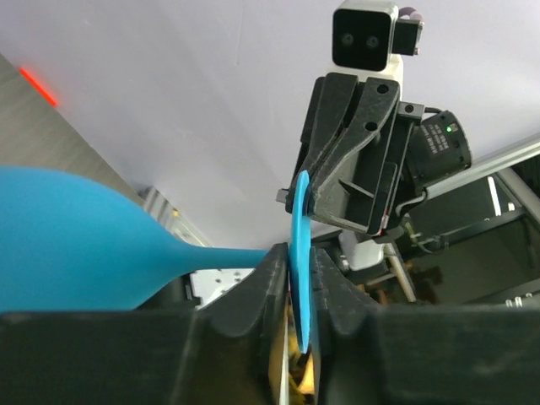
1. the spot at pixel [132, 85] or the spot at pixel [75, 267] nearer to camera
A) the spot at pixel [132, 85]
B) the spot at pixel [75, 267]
B) the spot at pixel [75, 267]
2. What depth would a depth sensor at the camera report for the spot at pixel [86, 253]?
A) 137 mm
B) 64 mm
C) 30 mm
A) 137 mm
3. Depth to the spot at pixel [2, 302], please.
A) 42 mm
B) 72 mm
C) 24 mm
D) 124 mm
D) 124 mm
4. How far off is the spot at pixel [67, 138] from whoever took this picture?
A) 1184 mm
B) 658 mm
B) 658 mm
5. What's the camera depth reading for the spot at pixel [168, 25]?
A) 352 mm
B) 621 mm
B) 621 mm
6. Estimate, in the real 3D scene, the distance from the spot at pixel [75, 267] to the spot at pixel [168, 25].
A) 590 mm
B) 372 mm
A) 590 mm
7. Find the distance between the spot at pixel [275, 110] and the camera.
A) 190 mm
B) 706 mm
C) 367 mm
B) 706 mm
